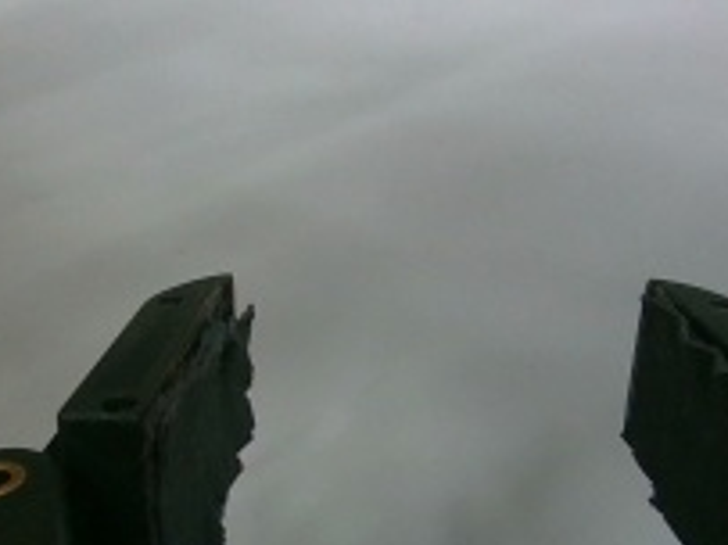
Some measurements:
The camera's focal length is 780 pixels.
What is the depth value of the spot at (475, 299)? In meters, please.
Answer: 0.226 meters.
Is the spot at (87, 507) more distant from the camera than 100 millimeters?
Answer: No.
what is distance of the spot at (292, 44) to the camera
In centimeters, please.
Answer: 33.7 centimeters.
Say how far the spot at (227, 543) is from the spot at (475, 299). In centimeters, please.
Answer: 9.8 centimeters.
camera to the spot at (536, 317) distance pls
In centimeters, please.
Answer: 22.1 centimeters.
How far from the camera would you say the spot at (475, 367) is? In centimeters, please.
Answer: 20.8 centimeters.
